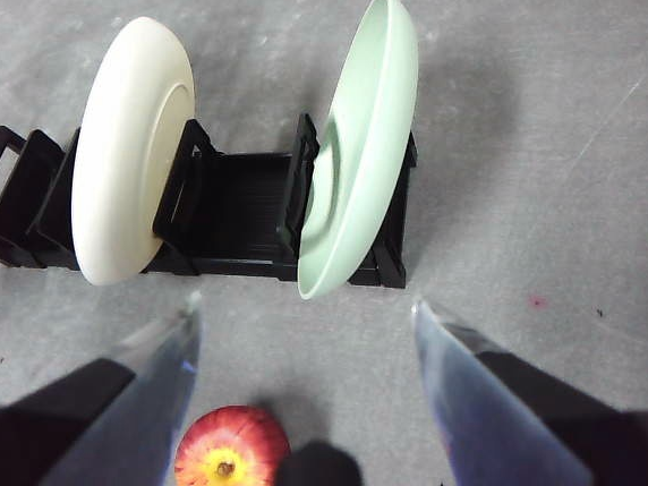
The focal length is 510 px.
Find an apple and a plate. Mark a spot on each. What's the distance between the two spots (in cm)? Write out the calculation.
Apple: at (235, 445), depth ≈ 29.7 cm
Plate: at (141, 101), depth ≈ 30.6 cm
Offset in the image plane ≈ 21.0 cm
Depth offset = 30.6 - 29.7 = 0.9 cm
Distance = sqrt(offset in the image plane^2 + depth offset^2) = sqrt(21.0^2 + 0.9^2) = 21.0 cm
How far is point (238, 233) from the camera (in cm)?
43.6
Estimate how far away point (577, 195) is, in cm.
36.3
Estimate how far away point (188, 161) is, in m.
0.41
